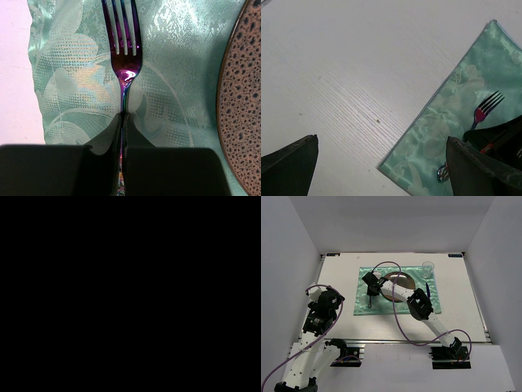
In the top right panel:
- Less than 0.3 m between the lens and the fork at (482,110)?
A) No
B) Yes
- A
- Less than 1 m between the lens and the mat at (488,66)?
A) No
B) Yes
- B
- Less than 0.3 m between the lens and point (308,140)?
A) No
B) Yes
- B
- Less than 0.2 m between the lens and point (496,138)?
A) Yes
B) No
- B
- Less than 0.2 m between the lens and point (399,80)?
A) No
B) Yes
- A
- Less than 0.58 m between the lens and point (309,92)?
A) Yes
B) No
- A
